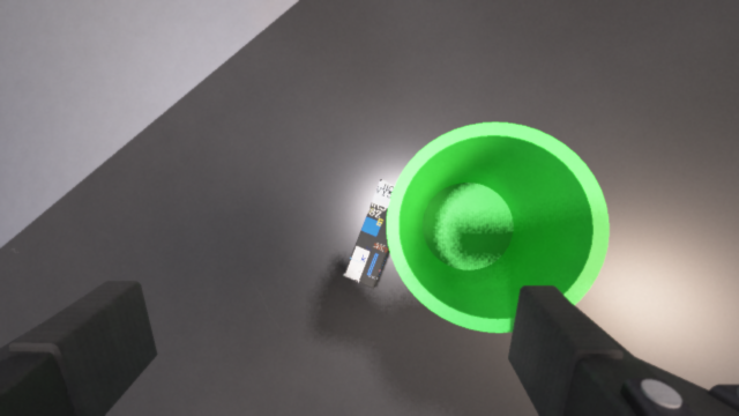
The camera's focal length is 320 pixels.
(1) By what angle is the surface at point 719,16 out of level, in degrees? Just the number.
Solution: 0
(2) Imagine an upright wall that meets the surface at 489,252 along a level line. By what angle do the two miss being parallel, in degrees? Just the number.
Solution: 90
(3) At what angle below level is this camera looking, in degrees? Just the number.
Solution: 77
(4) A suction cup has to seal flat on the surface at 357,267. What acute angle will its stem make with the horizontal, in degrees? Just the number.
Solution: 90
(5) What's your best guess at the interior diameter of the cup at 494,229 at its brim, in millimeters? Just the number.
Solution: 57
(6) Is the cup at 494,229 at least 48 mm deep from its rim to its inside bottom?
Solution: yes
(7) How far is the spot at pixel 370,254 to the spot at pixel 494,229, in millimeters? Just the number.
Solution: 76
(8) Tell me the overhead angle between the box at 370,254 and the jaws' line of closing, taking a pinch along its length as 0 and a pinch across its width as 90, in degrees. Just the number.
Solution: 69
